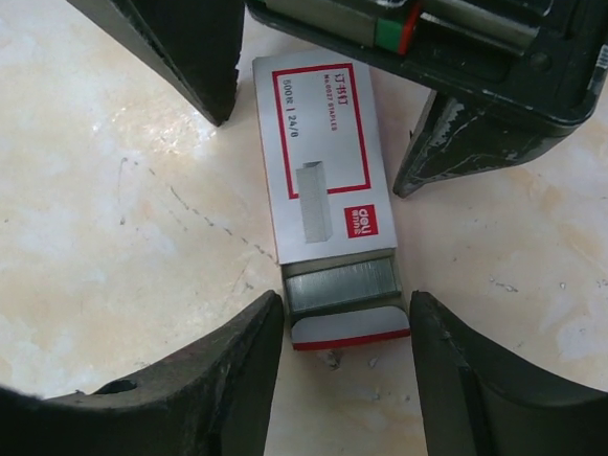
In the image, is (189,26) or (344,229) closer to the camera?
(189,26)

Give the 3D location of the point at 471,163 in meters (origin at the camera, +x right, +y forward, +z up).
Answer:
(0.037, 0.096, 0.014)

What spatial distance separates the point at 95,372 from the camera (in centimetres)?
15.5

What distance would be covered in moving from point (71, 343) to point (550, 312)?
16.2cm

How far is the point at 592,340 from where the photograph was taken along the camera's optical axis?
14.5cm

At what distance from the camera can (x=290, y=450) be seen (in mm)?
147

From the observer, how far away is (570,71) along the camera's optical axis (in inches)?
2.72

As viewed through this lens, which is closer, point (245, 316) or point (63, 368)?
point (245, 316)

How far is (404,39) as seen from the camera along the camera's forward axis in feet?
0.221

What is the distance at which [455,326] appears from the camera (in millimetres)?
104

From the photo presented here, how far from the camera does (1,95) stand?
0.170 metres

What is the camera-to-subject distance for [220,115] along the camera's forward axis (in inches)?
6.21

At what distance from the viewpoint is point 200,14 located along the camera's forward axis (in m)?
0.122

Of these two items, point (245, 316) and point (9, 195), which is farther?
point (9, 195)

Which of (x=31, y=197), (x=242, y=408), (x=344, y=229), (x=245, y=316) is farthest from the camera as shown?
(x=31, y=197)

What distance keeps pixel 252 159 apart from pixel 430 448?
0.351 feet

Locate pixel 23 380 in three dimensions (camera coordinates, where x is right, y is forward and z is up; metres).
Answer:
(-0.090, 0.156, -0.049)

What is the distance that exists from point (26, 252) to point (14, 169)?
0.029 metres

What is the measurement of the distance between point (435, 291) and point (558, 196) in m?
0.057

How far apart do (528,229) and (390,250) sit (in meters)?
0.052

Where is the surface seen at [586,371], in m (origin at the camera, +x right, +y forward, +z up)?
(0.098, 0.144, -0.050)

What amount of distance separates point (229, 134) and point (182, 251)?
0.143 ft

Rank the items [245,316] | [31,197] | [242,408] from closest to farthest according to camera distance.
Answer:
[242,408] → [245,316] → [31,197]
